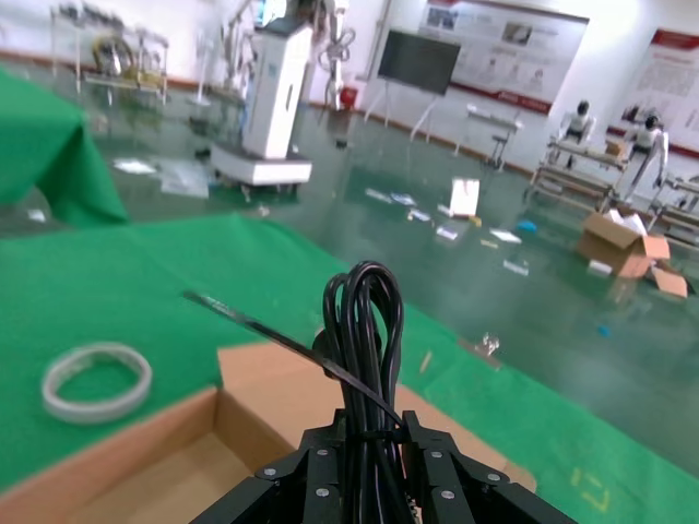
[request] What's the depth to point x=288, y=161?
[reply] approx. 327 centimetres
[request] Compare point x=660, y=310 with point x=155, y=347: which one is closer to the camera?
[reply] point x=155, y=347
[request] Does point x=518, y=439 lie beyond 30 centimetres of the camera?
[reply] yep
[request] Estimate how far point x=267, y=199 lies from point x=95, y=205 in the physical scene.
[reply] approx. 200 centimetres
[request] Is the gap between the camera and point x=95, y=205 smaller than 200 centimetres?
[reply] yep
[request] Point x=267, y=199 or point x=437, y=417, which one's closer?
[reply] point x=437, y=417
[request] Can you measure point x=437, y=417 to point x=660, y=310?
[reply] approx. 389 centimetres
